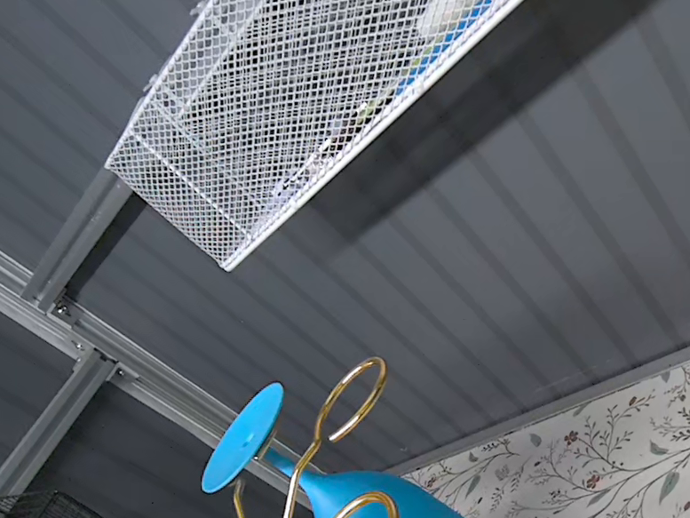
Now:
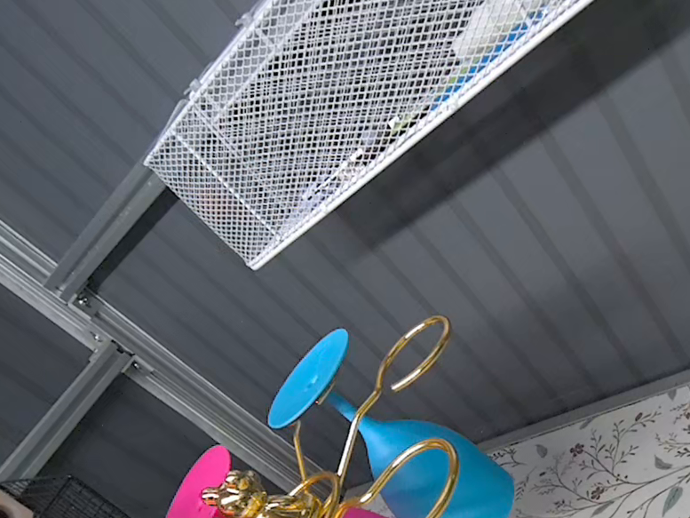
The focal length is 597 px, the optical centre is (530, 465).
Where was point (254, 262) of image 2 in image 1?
[227, 263]
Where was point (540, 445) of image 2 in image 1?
[534, 434]
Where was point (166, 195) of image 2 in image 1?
[134, 198]
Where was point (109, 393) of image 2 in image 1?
[95, 402]
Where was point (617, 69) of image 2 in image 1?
[592, 41]
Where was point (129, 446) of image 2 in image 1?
[118, 455]
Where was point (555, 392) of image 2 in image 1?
[547, 379]
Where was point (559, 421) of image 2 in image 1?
[552, 409]
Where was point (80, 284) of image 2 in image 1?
[58, 293]
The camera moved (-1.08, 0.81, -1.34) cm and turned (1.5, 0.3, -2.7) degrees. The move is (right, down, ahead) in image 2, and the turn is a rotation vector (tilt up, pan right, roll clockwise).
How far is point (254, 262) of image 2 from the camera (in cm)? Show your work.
Match in image 1: (227, 263)
Lens distortion: small, but non-square pixels can throw off triangulation
Estimated depth ≈ 51.9 cm
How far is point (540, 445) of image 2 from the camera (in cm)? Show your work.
Match in image 1: (534, 434)
Lens distortion: small
Corrected for the turn = (534, 434) rotated by (-1.5, -0.3, 2.7) degrees = (532, 450)
Disparity in x = 532 - 540 = -8 px, too small to triangulate
Estimated depth ≈ 73.8 cm
